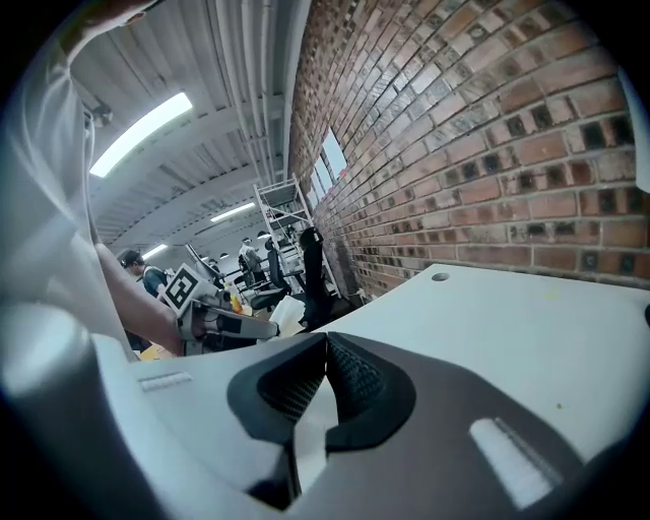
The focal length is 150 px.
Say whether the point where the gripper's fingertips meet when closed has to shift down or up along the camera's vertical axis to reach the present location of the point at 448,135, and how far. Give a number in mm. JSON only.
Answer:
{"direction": "up", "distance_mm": 398}

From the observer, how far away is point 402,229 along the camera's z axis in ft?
2.119

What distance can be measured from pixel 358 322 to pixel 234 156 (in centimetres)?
338.8

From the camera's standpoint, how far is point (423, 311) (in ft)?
1.063

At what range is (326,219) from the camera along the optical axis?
1635mm

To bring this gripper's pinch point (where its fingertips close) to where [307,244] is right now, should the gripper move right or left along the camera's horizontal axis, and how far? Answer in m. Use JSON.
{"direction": "left", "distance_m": 0.156}

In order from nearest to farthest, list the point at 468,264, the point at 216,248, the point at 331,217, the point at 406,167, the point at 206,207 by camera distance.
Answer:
the point at 468,264, the point at 406,167, the point at 331,217, the point at 206,207, the point at 216,248

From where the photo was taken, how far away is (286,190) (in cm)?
227.7

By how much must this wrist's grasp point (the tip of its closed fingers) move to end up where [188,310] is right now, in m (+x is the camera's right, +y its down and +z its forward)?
(-0.186, 0.020, 0.058)

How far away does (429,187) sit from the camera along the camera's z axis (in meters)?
0.438

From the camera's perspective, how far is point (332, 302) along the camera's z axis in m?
1.459

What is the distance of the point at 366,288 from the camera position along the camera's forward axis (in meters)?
1.317

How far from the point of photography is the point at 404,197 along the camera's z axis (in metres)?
0.561

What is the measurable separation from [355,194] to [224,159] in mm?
2901

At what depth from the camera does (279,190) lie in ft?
7.096

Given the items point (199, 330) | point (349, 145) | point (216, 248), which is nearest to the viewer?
point (199, 330)

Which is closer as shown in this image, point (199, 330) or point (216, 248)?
point (199, 330)

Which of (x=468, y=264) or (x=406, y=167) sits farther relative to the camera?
(x=406, y=167)

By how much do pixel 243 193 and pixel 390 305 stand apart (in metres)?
4.258

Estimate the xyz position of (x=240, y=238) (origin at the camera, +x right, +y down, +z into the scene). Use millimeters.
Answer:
(-2372, -552, 3853)

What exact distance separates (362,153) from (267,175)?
292.5 centimetres

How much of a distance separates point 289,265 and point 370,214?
1.663 metres

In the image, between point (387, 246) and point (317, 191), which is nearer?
point (387, 246)

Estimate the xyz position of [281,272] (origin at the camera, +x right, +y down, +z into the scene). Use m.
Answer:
(-0.626, 0.202, 2.079)

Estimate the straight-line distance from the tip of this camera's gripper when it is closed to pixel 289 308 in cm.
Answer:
13.1

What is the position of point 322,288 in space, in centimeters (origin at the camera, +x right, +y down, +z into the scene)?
(-3.9, 28.4, 139.4)

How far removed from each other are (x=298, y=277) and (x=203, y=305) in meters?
1.631
